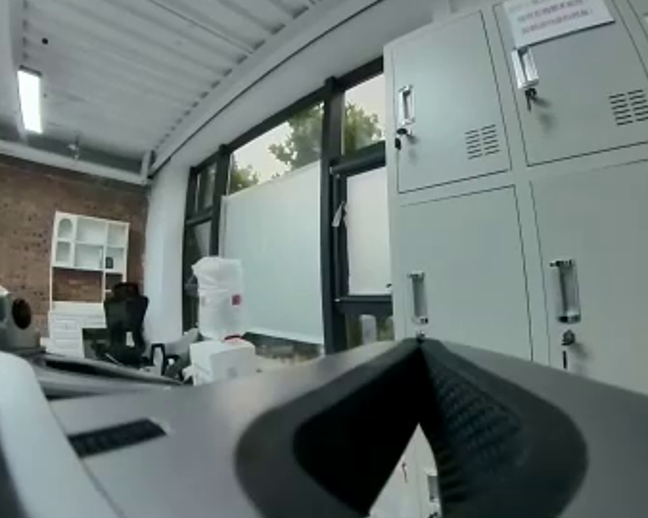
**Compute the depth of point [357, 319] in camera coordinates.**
around 187.0 centimetres

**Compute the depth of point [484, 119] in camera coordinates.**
around 47.0 centimetres

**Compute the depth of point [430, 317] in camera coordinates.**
around 57.1 centimetres

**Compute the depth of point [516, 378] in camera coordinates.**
around 6.5 centimetres

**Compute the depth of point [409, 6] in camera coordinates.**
around 119.3 centimetres

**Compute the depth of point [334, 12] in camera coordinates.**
around 141.2 centimetres

